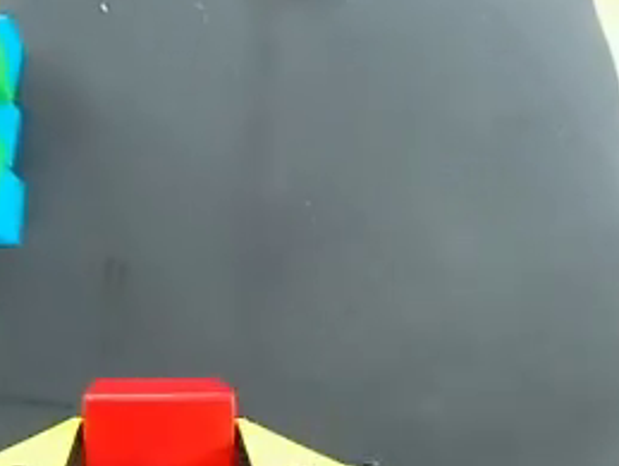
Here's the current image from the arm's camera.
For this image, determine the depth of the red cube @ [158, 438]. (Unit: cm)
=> Roughly 9.9 centimetres.
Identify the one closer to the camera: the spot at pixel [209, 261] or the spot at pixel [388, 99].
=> The spot at pixel [209, 261].
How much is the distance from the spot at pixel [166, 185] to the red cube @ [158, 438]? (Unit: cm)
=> Roughly 14.0 centimetres.
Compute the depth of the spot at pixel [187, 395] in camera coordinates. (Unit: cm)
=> Roughly 10.2 centimetres.
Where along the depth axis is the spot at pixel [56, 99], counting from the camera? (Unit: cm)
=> Roughly 21.0 centimetres.
